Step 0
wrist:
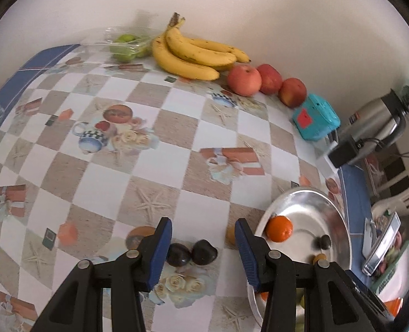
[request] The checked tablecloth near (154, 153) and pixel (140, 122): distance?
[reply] 0.063m
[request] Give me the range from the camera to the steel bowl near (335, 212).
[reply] 0.231m
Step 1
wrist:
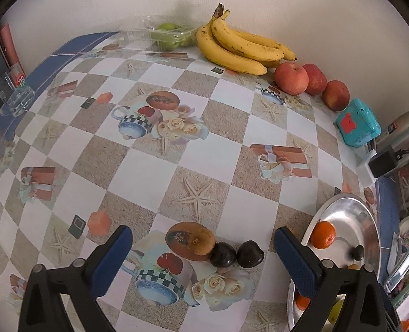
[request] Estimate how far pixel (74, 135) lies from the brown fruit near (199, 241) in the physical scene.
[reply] 0.230m
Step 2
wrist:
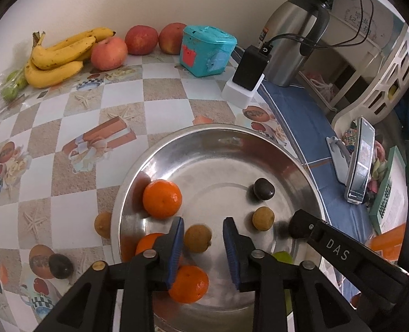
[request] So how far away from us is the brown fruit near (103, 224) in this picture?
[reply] 0.126m
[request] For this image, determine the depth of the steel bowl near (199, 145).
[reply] 0.192m
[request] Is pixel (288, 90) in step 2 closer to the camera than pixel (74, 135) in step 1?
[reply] No
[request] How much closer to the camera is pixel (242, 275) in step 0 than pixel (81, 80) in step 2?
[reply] 0.049m
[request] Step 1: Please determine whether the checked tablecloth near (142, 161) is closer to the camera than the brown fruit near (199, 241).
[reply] No
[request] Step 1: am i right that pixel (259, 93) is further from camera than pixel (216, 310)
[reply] Yes
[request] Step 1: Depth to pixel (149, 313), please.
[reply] 0.122m
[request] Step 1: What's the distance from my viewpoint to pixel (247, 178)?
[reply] 0.207m
